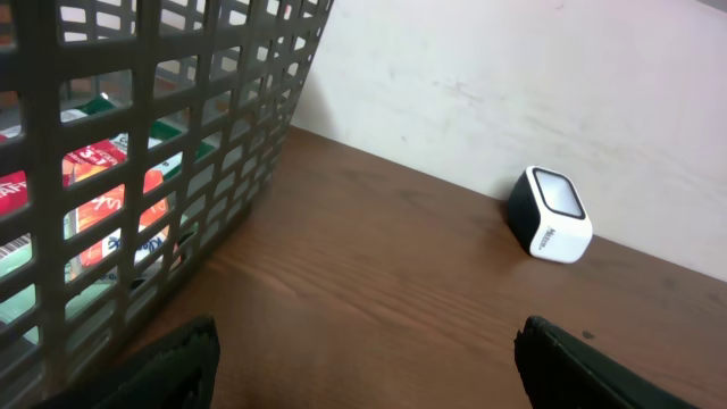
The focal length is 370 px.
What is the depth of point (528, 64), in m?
0.531
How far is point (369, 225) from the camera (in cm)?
44.6
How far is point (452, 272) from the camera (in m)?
0.423
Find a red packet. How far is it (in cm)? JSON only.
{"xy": [97, 160], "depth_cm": 28.3}
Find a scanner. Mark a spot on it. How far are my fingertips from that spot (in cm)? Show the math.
Where the fingertips would meet: pixel (362, 335), depth ~ 9.5 cm
Scanner: pixel (551, 214), depth ~ 49.0 cm
Forward = object depth - fingertip depth = 49.0 - 9.5 = 39.5 cm
Right of the fingertips ~ 24.8 cm
Down from the fingertips ~ -2.2 cm
Straight-line distance = sqrt(forward**2 + right**2 + down**2) = sqrt(39.5**2 + 24.8**2 + (-2.2)**2) = 46.7 cm
